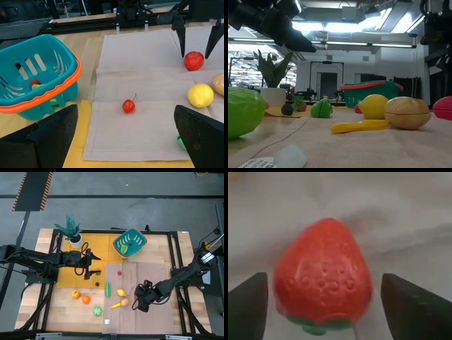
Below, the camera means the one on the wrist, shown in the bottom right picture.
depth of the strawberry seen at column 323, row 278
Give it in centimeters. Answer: About 10.6 cm.
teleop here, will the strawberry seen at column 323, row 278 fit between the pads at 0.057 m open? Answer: Yes.
